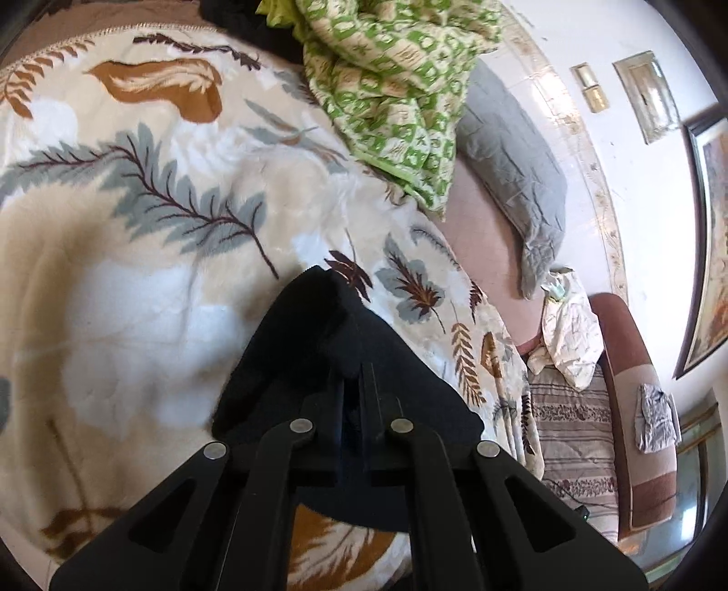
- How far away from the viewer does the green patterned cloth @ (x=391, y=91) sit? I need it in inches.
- Approx. 13.8 in
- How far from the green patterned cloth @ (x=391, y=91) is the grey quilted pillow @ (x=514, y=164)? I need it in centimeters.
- Approx. 31.6 cm
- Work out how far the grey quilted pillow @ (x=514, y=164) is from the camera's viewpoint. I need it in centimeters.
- Approx. 47.6 cm
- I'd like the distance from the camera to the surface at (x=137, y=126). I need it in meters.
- Approx. 0.117 m
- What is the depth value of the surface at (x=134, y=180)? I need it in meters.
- Approx. 0.119 m
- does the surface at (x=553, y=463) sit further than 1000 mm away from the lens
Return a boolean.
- False
